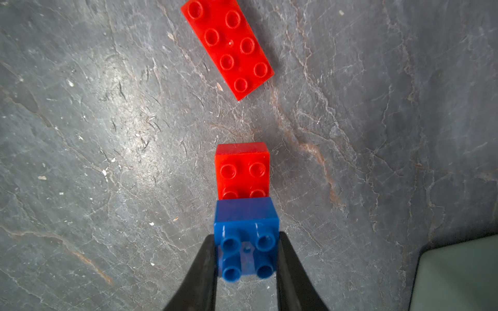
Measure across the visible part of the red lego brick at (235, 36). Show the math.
Physical size ~ 3.1 cm
Endpoints: (208, 54), (250, 27)
Size in pixels = sqrt((250 - 208)**2 + (54 - 27)**2) = 50 px
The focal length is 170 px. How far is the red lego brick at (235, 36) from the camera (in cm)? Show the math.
Distance from the camera = focal length * physical size / size in pixels = 170 * 3.1 / 50 = 10.5 cm
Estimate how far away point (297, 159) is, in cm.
16.6
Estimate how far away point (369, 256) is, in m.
0.214
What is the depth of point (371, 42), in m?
0.137
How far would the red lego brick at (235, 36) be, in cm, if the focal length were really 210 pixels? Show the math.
Distance from the camera = focal length * physical size / size in pixels = 210 * 3.1 / 50 = 13.0 cm
